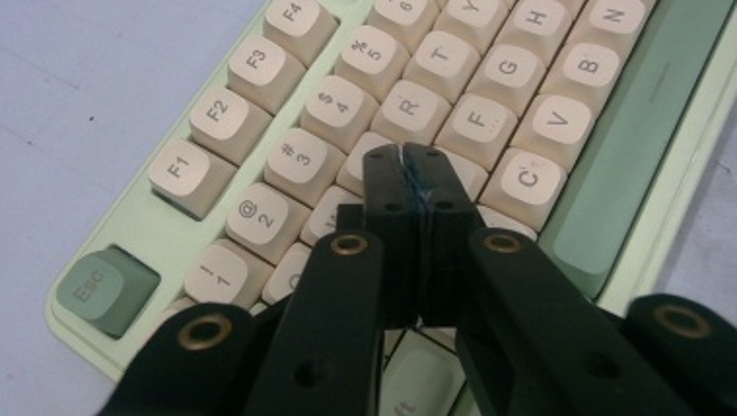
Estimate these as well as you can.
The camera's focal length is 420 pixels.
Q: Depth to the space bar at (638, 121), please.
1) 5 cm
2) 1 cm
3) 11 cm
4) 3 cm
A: 3) 11 cm
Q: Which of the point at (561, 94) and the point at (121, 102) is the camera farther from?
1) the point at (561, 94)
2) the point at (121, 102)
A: 2) the point at (121, 102)
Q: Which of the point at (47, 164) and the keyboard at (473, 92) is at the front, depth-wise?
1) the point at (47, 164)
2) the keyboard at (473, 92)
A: 2) the keyboard at (473, 92)
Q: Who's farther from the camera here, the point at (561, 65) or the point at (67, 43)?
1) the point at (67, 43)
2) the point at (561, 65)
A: 1) the point at (67, 43)
